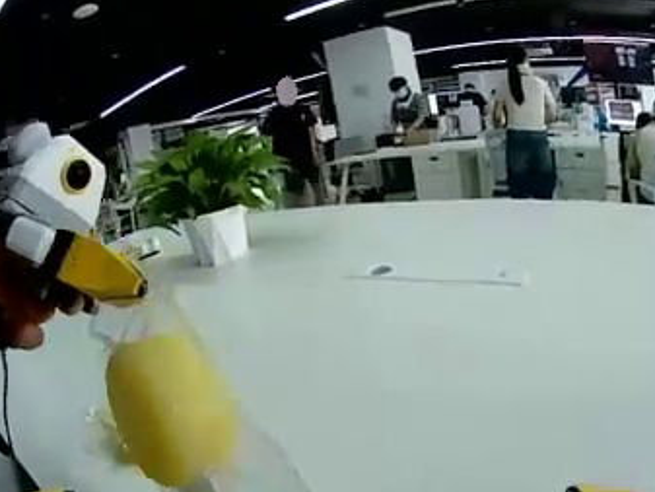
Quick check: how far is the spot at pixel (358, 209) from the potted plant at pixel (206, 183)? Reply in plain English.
They're about 59.4 cm apart.
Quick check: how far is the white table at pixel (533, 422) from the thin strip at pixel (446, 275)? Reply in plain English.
They're about 36.9 cm apart.
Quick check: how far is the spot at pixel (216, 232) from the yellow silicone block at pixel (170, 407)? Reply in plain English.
They're about 81.7 cm apart.
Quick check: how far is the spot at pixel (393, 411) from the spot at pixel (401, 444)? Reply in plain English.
They're about 4.6 cm apart.
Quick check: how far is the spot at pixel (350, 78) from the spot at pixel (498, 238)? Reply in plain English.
They're about 534.1 cm apart.
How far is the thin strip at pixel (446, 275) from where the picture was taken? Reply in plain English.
Approximately 64.4 cm.
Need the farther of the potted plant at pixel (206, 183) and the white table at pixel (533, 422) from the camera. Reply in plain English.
the potted plant
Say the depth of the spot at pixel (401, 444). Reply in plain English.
Looks like 30.2 cm.
